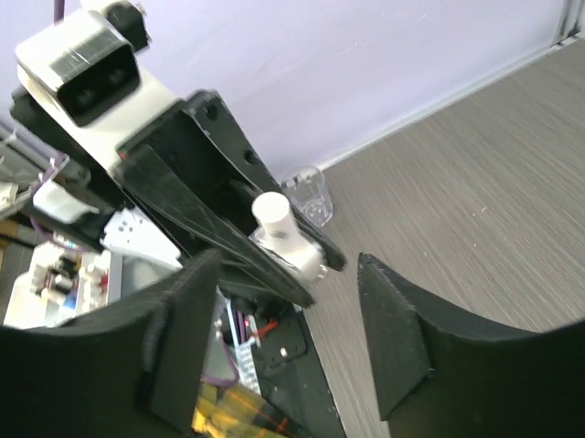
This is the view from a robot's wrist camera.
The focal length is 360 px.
From the lens, the surface at (473, 208) is about 22.5 inches away.
The camera sees the surface at (54, 223) at a depth of 19.0 inches.
Measured from the camera, the closer of the surface at (293, 401) and the surface at (506, 67) is the surface at (293, 401).
The camera depth at the surface at (417, 153) is 26.5 inches.
As the crow flies, the surface at (547, 242) to the surface at (473, 208) is 4.3 inches.
In terms of distance to the camera, between the surface at (344, 232) and the surface at (547, 242) the larger belongs to the surface at (344, 232).
